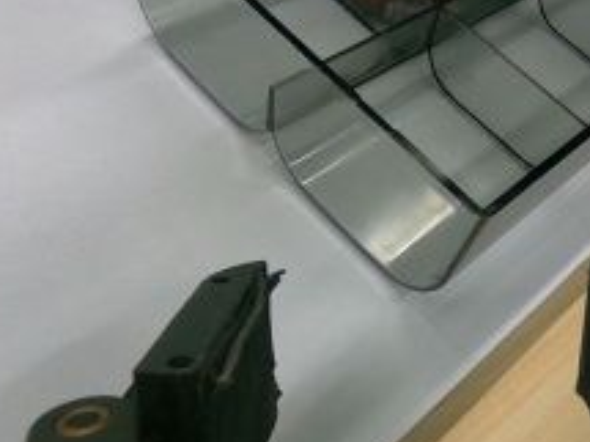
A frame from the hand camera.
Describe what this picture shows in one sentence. A see-through grey plastic organizer with several compartments sits on a white surface, with black gripper parts at the edges of the view and light wood at the lower right.
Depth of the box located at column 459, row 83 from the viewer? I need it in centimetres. 18.9 cm.
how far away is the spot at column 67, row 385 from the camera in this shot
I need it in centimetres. 13.1 cm.
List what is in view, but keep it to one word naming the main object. Organizer
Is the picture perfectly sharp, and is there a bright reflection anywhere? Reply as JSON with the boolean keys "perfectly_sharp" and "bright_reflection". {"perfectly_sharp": false, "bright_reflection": true}
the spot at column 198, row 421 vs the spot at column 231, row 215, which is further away The spot at column 231, row 215.
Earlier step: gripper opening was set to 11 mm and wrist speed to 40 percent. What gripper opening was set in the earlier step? The gripper opening was set to 11 mm.
